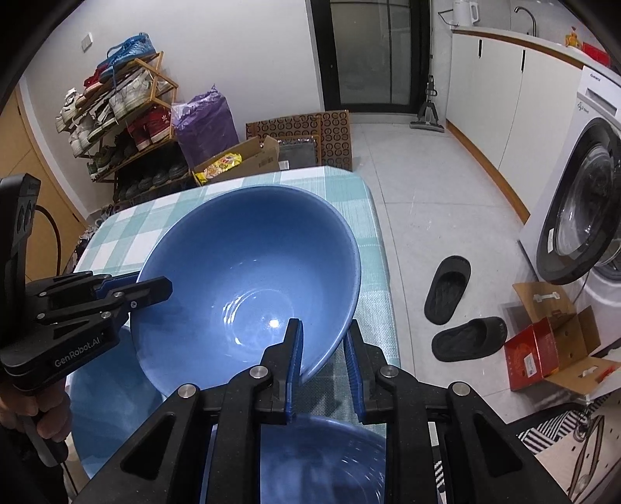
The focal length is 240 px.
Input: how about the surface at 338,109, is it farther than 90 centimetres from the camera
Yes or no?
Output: Yes.
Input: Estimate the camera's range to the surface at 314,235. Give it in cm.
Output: Approximately 17.7 centimetres.
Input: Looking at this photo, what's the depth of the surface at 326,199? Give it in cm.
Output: Approximately 34.2 centimetres.
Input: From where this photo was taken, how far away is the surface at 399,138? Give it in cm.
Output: Approximately 135.5 centimetres.
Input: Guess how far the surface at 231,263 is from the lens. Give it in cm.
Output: Approximately 20.8 centimetres.
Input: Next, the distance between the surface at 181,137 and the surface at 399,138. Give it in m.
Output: Approximately 1.296 metres.
